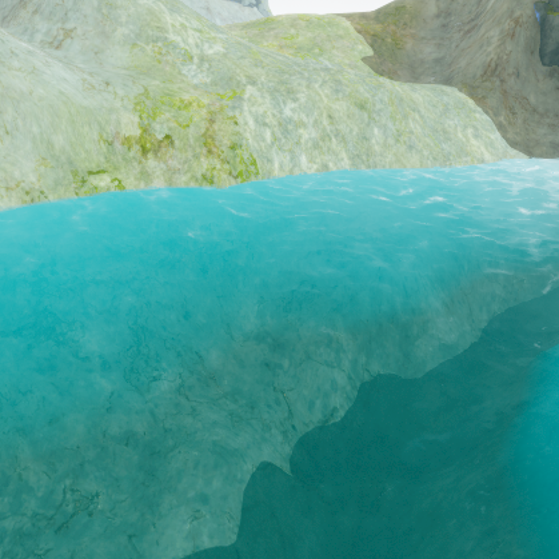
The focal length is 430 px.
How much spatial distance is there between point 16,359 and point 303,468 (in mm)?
9528

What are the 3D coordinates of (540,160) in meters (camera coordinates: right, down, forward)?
(16.94, -7.61, 26.77)

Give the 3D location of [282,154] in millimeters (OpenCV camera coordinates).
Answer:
(222, -5622, 20068)

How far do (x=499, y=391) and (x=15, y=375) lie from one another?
15.6 meters

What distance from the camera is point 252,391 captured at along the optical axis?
49.0ft

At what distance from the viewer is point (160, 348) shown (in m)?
14.2

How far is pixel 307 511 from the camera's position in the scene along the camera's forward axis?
13.5 metres

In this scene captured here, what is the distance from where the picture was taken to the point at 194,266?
16227mm

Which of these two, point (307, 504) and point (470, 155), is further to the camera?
point (470, 155)

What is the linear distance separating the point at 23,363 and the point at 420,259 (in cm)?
1525

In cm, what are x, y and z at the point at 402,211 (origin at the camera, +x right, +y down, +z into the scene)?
(613, -330, 2095)

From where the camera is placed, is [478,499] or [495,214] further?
[495,214]

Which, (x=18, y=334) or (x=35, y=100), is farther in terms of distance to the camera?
(x=35, y=100)

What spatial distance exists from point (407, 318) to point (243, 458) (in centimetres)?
911

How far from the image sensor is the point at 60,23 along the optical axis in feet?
70.1

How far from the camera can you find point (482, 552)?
9.93 metres

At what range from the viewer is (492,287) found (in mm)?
21445

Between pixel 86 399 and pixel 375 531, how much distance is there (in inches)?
400

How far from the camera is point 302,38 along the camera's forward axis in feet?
107

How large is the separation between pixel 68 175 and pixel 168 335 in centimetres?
687

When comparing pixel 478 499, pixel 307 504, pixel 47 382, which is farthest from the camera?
pixel 307 504

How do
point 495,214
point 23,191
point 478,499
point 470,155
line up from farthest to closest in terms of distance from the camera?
point 470,155 > point 495,214 > point 23,191 > point 478,499

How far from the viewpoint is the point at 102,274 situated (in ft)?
47.5
